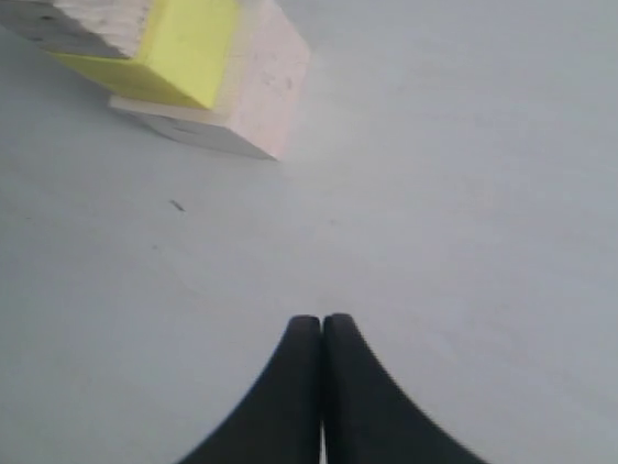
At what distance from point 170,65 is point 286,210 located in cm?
13.2

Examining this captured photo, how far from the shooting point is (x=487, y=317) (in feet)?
1.005

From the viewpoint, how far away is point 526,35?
12.43 inches

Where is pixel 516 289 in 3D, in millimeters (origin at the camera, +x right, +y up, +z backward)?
(115, -32, -303)

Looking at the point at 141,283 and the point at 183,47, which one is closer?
the point at 183,47

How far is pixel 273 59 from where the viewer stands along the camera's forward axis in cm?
31.5

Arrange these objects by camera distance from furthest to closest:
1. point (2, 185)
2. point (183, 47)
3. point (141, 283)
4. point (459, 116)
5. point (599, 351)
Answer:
1. point (2, 185)
2. point (141, 283)
3. point (459, 116)
4. point (599, 351)
5. point (183, 47)

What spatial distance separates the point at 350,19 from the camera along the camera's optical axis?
1.165 ft

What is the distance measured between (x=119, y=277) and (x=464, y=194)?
24.4 centimetres

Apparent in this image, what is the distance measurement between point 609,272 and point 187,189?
0.266m

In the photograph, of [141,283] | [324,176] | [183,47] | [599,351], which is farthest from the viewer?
[141,283]

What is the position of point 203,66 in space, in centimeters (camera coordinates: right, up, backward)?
(-5.3, 8.4, -27.3)

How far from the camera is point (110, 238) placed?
0.398m

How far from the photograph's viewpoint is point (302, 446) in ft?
0.232

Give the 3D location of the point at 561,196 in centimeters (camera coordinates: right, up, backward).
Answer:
(14.0, 2.0, -30.0)

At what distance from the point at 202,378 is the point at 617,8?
33.4cm

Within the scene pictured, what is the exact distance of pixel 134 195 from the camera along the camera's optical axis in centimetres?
39.5

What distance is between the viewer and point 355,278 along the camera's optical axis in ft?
1.095

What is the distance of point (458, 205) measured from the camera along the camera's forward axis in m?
0.318

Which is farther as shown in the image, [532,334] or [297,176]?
[297,176]

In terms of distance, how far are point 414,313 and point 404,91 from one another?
5.39 inches

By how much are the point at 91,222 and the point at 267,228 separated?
0.142 meters

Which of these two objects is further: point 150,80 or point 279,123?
point 279,123
